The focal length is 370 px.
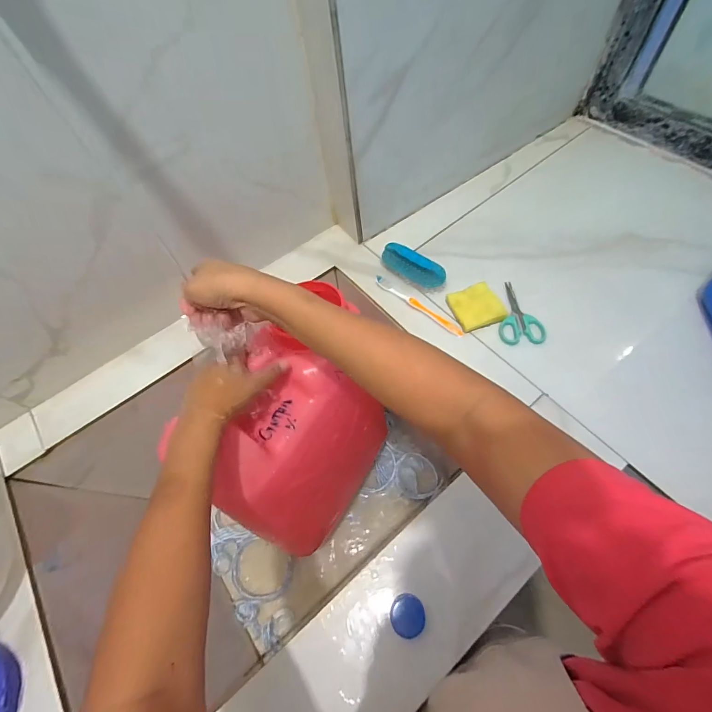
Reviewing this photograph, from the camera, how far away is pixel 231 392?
41.5 centimetres

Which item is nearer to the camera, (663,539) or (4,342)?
(663,539)

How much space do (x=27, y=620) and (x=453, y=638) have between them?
1.595ft

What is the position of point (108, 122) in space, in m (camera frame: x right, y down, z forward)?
(-0.272, -0.258, 0.407)

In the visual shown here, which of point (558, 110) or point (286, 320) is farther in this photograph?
point (558, 110)

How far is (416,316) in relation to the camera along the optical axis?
592 mm

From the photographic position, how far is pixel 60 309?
0.51 m

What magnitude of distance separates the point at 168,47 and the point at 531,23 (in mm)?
550

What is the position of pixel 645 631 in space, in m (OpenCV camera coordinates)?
(0.125, 0.118, 0.156)

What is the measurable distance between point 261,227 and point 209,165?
12.2cm

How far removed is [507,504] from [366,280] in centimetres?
46.9

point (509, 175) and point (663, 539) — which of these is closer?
point (663, 539)

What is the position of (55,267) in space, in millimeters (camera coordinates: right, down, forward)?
(-383, -114, 479)

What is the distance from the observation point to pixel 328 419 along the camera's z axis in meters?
0.53

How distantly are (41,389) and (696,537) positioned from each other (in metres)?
0.74

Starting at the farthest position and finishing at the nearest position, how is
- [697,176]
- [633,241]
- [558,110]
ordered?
[558,110] > [697,176] > [633,241]

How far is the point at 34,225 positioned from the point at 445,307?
21.87 inches

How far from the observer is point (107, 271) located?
505 mm

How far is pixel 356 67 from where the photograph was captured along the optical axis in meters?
0.46

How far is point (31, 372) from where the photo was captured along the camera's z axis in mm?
543

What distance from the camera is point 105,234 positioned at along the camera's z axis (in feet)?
1.56

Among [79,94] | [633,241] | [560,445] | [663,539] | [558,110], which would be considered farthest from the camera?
[558,110]

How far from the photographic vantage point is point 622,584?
167 millimetres
